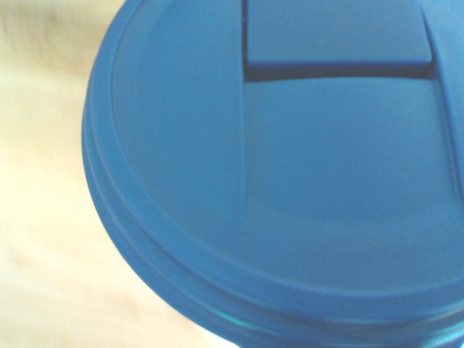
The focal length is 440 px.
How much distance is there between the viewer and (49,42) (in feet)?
1.146

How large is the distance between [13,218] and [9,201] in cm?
1.4

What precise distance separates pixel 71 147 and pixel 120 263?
3.82 inches

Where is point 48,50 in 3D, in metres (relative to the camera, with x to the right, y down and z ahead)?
(-0.145, -0.094, 0.349)

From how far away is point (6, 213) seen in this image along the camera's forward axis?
333mm

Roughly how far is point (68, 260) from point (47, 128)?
0.102 metres

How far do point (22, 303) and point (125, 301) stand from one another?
0.245ft

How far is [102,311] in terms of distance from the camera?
1.090 feet

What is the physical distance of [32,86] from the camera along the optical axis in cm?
34.4

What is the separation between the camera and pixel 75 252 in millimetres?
334

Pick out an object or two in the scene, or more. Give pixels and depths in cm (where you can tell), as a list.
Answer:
- blue lid (290, 182)
- pale counter (42, 218): 33.4 cm

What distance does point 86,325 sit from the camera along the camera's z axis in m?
0.330

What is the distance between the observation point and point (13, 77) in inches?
13.52

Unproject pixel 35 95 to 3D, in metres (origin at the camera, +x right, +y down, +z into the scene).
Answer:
(-0.153, -0.058, 0.344)

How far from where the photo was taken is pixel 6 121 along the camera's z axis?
0.340 meters
